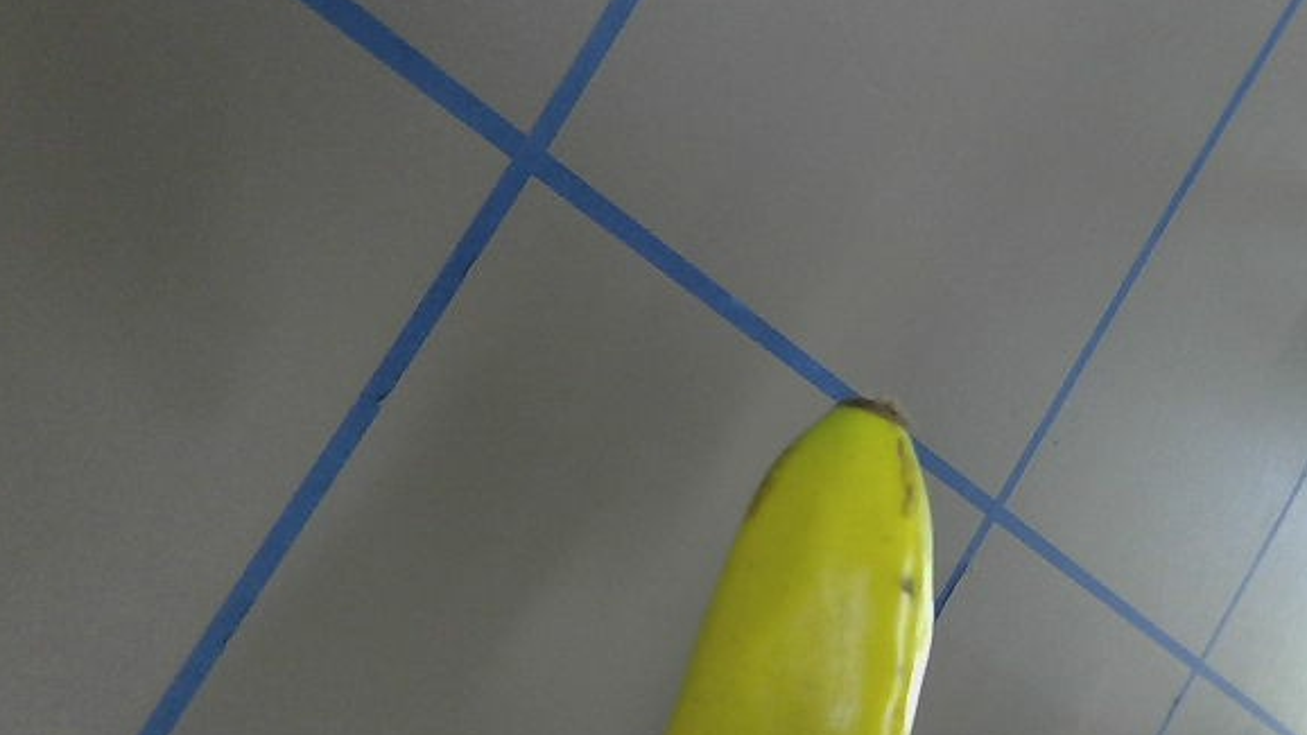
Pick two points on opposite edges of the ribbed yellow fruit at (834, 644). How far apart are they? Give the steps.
Actual size ≈ 3.3 cm
Endpoints: (707, 620), (924, 662)
Apparent size = sqrt((924 - 707)^2 + (662 - 620)^2) = 221 px
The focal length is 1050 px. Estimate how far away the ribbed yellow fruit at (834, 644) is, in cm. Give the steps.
Depth = focal length * actual size / apparent size = 1050 * 3.3 / 221 = 15.7 cm
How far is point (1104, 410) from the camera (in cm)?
66.9
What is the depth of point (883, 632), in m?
0.15
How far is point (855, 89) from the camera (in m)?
0.47
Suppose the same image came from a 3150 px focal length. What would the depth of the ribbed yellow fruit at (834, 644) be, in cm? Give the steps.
Depth = focal length * actual size / apparent size = 3150 * 3.3 / 221 = 47.0 cm
